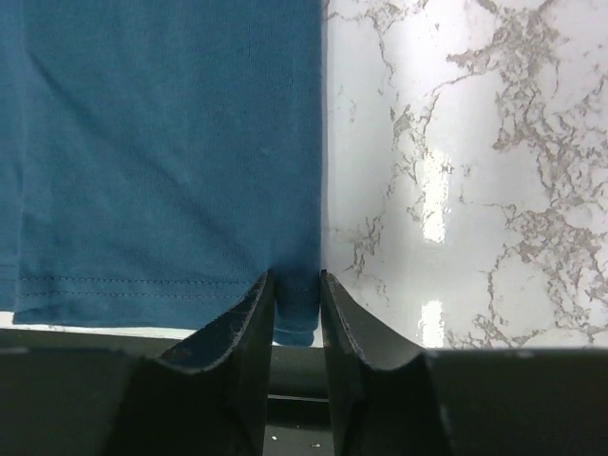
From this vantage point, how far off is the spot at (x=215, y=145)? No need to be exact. 15 cm.
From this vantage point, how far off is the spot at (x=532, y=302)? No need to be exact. 14 cm.
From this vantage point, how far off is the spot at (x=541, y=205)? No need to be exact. 13 cm.
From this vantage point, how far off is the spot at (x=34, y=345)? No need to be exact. 19 cm.
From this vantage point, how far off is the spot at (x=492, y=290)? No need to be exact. 14 cm.
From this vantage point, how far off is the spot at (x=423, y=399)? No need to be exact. 4 cm.
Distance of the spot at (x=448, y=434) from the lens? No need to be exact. 3 cm.
